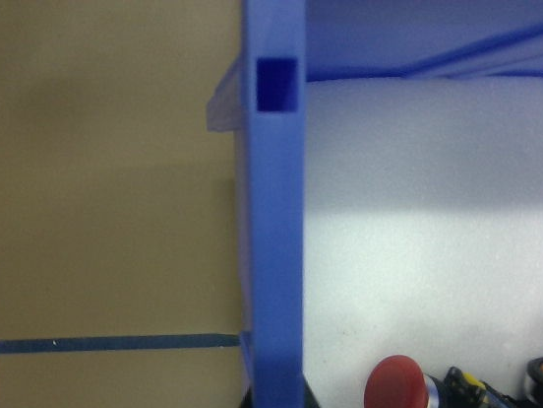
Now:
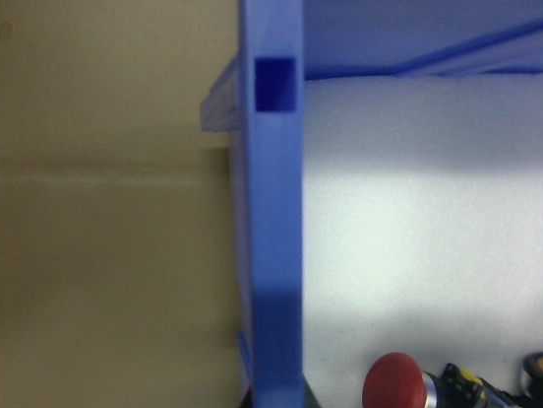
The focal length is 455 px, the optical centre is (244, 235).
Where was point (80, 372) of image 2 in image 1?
[73, 169]
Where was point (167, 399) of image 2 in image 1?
[161, 199]
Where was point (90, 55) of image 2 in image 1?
out of view
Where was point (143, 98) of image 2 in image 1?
out of view
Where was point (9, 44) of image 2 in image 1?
out of view
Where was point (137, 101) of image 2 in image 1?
out of view
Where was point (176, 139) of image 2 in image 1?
out of view
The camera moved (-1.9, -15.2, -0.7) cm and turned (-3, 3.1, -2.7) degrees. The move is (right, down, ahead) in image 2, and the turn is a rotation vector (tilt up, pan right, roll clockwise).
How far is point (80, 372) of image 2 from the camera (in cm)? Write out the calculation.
Same point in image 1: (73, 169)
Lens distortion: small
Without the rotation = (73, 169) rotated by (3, -3.1, 2.7) degrees = (46, 134)
Parallax in y = 134 - 372 = -238 px
Pixels from centre = 134 - 235 = -101 px
Depth = (focal length × move down - pixels from centre × move ahead) / parallax = (455 × (-15.2) - (-101) × (-0.7)) / (-238) = (-6916 - 70.7) / (-238) = -6986.7 / (-238) = 29.4 cm
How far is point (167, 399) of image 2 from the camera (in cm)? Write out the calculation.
Same point in image 1: (161, 199)
Lens distortion: small
Without the rotation = (161, 199) rotated by (3, -3.1, 2.7) degrees = (137, 170)
Parallax in y = 170 - 399 = -229 px
Pixels from centre = 170 - 235 = -65 px
Depth = (focal length × move down - pixels from centre × move ahead) / parallax = (455 × (-15.2) - (-65) × (-0.7)) / (-229) = (-6916 - 45.5) / (-229) = -6961.5 / (-229) = 30.4 cm
